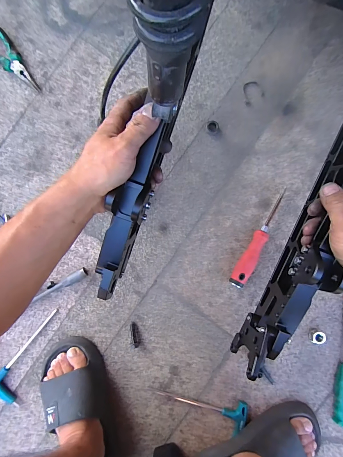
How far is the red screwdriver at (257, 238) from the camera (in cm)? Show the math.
Edges: (285, 189), (230, 282)
True size across the line of sight ≈ 20.5 cm
Apparent size = √((285 − 230)² + (282 − 189)²) = 108 px
Focal length ≈ 270 px
Depth = focal length × true size ÷ apparent size = 270 × 20.5 ÷ 108 = 51.2 cm
